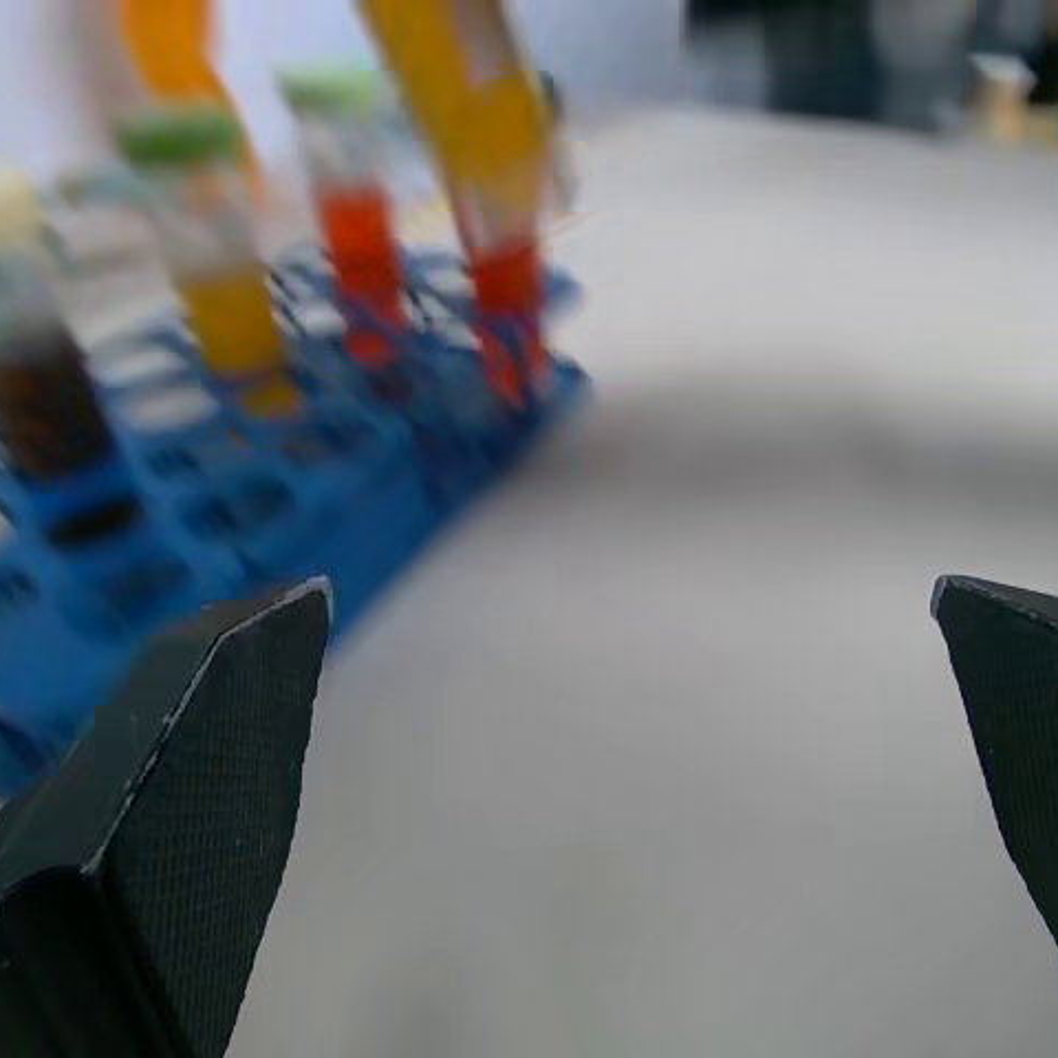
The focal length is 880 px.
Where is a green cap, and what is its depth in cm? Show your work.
Location: (188, 133)
Edges: (118, 140), (241, 129)
Size in pixels = √((241 - 118)² + (140 - 129)²) = 123 px
True size ≈ 3.3 cm
Distance = focal length · true size / size in pixels = 880 · 3.3 / 123 = 23.6 cm
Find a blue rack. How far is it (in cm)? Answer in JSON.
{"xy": [336, 490], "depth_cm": 22.7}
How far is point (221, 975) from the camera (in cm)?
6.9
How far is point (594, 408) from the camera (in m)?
0.34
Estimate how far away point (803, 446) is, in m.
0.31
